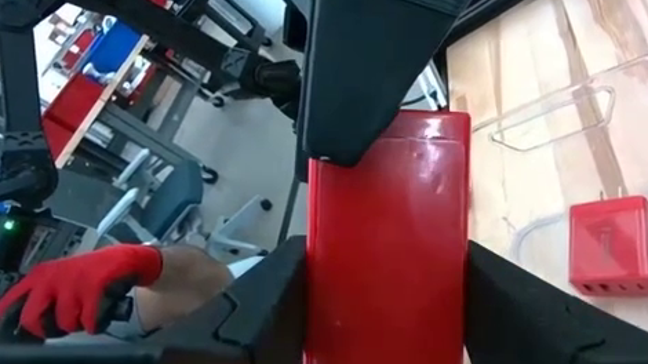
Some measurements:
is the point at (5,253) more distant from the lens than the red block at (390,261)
Yes
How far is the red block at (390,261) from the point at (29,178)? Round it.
53 cm
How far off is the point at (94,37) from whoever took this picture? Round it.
355 cm
